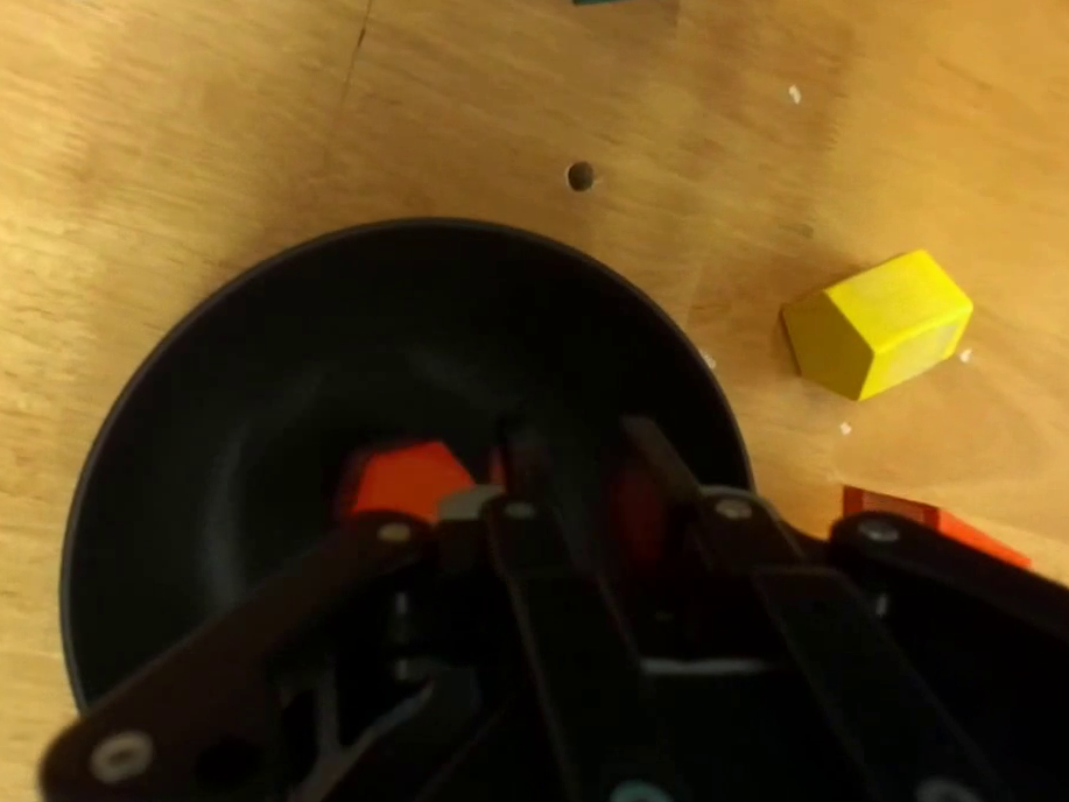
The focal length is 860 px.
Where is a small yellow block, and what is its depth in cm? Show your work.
Position in the image: (876, 328)
Endpoints: (858, 274), (905, 379)
Apparent size = sqrt((905 - 858)^2 + (379 - 274)^2) = 115 px
Actual size ≈ 3.8 cm
Depth = focal length * actual size / apparent size = 860 * 3.8 / 115 = 28.4 cm
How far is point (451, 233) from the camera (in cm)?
20.2
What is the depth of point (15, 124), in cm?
23.5
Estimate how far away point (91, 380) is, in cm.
24.3
